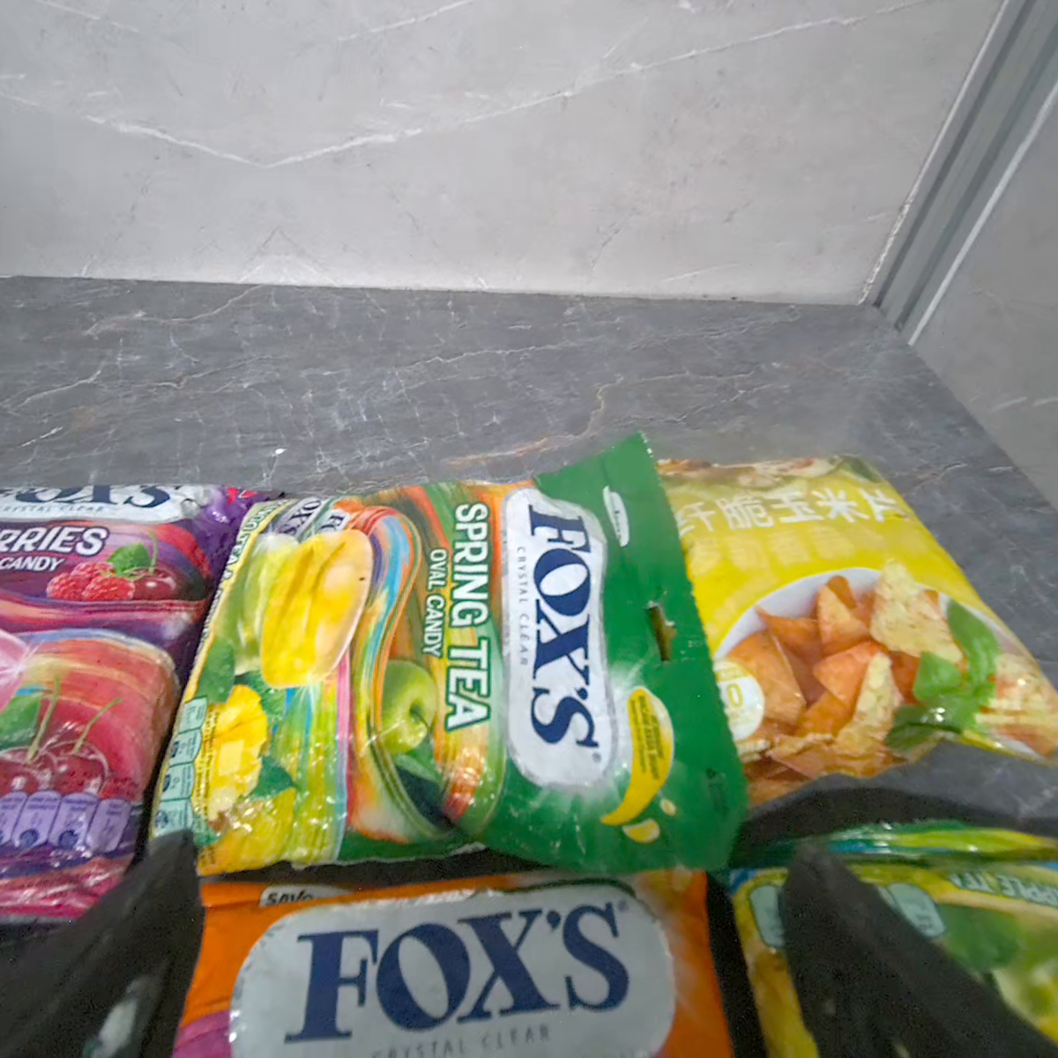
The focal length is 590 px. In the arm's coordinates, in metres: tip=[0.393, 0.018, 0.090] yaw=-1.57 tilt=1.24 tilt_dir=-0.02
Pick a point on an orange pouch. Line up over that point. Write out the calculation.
Orange pouch: pixel (506, 964)
Where the gripper would land: (476, 956)
Gap right in the image ≈ 0.007 m
Gap up in the image ≈ -0.001 m
Image right, in the arm's axes = (cos(yaw), sin(yaw)) = (cos(-1.57), sin(-1.57)) = (0.001, -1.000)
Image up, in the arm's axes = (-sin(yaw), cos(yaw)) = (1.000, 0.001)
Move = gap right × image right + gap up × image up = 0.007 × (0.001, -1.000) + (-0.001) × (1.000, 0.001) = (-0.001, -0.007) m
Target = tip + move = (0.393, 0.018) + (-0.001, -0.007) = (0.392, 0.011) m
Length of the move = √((-0.001)² + (-0.007)²) = 0.007 m
Lined up before the move (within 0.02 m)? 0.007 < 0.02, so yes
